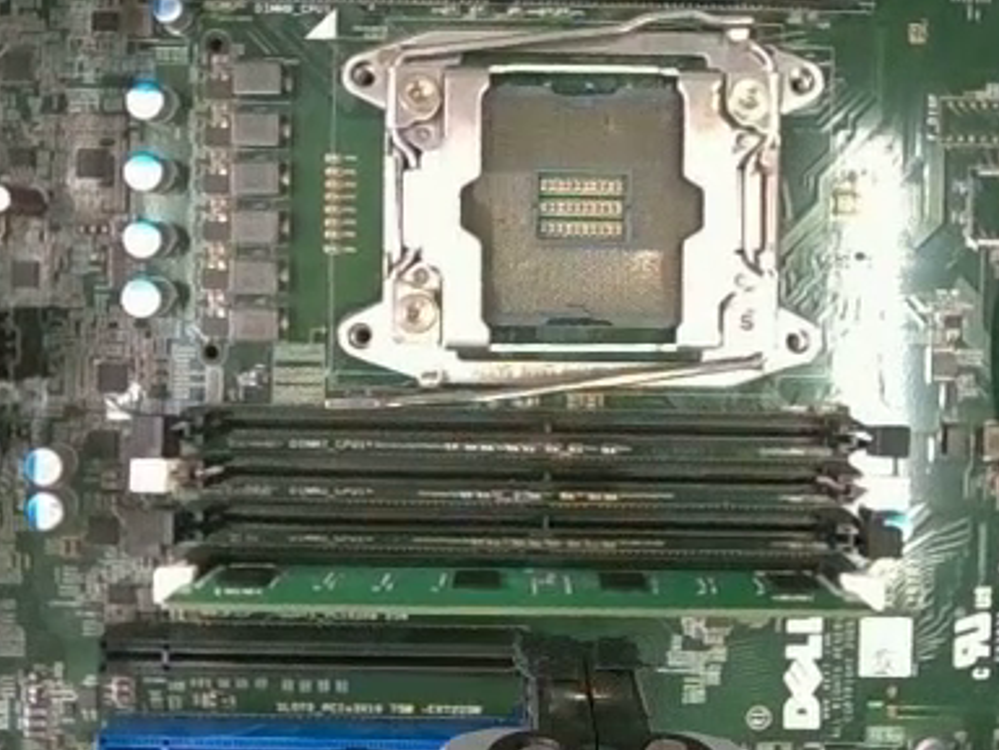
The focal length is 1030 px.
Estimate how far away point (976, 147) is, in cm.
22.5
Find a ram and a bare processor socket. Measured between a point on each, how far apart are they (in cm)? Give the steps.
Ram: pixel (524, 579), depth ≈ 21.1 cm
Bare processor socket: pixel (584, 212), depth ≈ 22.2 cm
Gap across the image ≈ 7.7 cm
Depth gap = 22.2 - 21.1 = 1.1 cm
Straight-line distance = sqrt(gap across the image^2 + depth gap^2) = sqrt(7.7^2 + 1.1^2) = 7.8 cm
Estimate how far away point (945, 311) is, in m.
0.225
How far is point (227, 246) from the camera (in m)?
0.222
